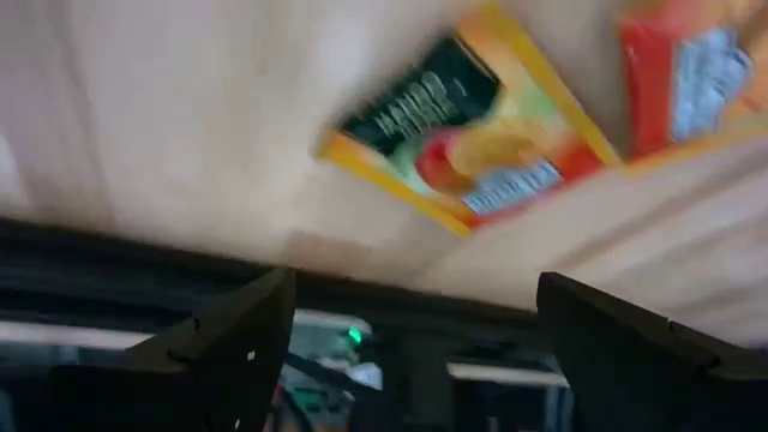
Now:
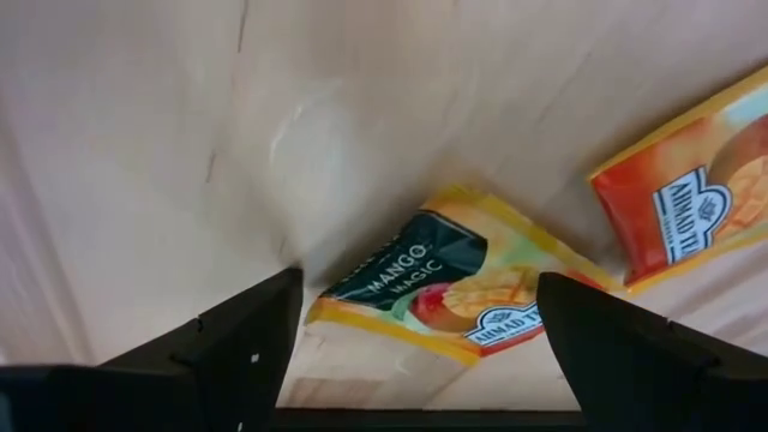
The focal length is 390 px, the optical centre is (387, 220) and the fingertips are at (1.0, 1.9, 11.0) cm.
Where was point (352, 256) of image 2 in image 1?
[368, 83]
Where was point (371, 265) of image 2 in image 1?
[385, 96]
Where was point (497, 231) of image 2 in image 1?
[514, 72]
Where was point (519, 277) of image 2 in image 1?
[524, 133]
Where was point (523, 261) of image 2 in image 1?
[533, 115]
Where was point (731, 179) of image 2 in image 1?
[755, 42]
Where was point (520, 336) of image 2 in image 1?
[514, 205]
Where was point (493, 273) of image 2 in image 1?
[502, 125]
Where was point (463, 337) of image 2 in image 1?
[460, 202]
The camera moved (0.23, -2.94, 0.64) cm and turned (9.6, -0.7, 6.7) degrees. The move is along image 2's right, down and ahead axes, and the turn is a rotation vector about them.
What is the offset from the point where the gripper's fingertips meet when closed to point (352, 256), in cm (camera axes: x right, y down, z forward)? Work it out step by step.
Match in image 1: (368, 83)
Lens distortion: small
Without the rotation = (368, 83) rotated by (-9.6, 0.7, -6.7) degrees = (362, 156)
Disparity in y = 156 − 256 = -100 px
Pixels from centre = 156 − 220 = -64 px
Depth = (focal length × move down − pixels from centre × move ahead) ÷ disparity = (390 × (-2.94) − (-64) × 0.64) ÷ (-100) = (-1146.6 − (-40.96)) ÷ (-100) = -1105.64 ÷ (-100) = 11.1 cm
Right of the camera = (x − centre x) × depth ÷ focal length = (352 − 387) × 11.1 ÷ 390 = -1.0 cm
Down from the camera = (y − centre y) × depth ÷ focal length = (256 − 220) × 11.1 ÷ 390 = 1.0 cm
Offset = (right, down, depth) − fingertips = (-1.0, 1.0, 11.1) − (1.0, 1.9, 11.0) = (-2.0, -0.9, 0.1) cm
Between the fingers? yes
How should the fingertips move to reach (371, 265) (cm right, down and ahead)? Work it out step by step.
Match in image 1: (385, 96)
Lens distortion: small
Without the rotation = (385, 96) rotated by (-9.6, 0.7, -6.7) degrees = (380, 166)
Disparity in y = 166 − 265 = -99 px
Pixels from centre = 166 − 220 = -54 px
Depth = (focal length × move down − pixels from centre × move ahead) ÷ disparity = (390 × (-2.94) − (-54) × 0.64) ÷ (-99) = (-1146.6 − (-34.56)) ÷ (-99) = -1112.04 ÷ (-99) = 11.2 cm
Right of the camera = (x − centre x) × depth ÷ focal length = (371 − 387) × 11.2 ÷ 390 = -0.5 cm
Down from the camera = (y − centre y) × depth ÷ focal length = (265 − 220) × 11.2 ÷ 390 = 1.3 cm
Offset = (right, down, depth) − fingertips = (-0.5, 1.3, 11.2) − (1.0, 1.9, 11.0) = (-1.5, -0.6, 0.2) cm
Between the fingers? maybe
